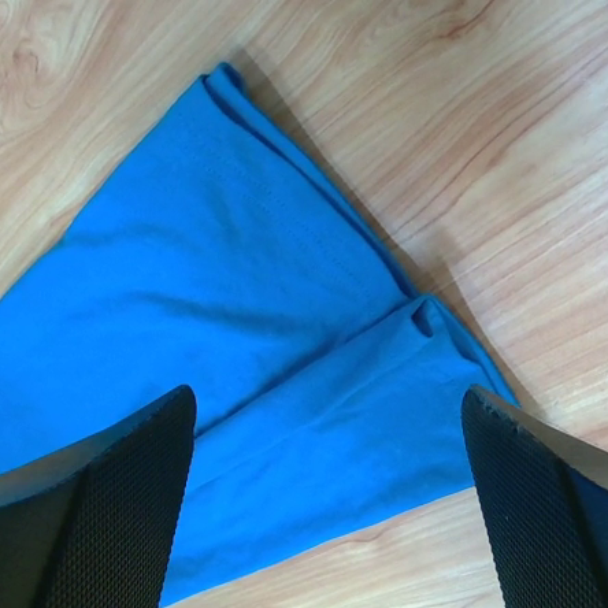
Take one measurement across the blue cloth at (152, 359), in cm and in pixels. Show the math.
True span: about 19.8 cm
Opposite edges: (40, 259), (347, 532)
Span in pixels = sqrt((347 - 40)^2 + (532 - 259)^2) = 411 px
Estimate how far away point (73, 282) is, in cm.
24.5
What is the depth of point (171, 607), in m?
0.367
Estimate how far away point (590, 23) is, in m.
0.157
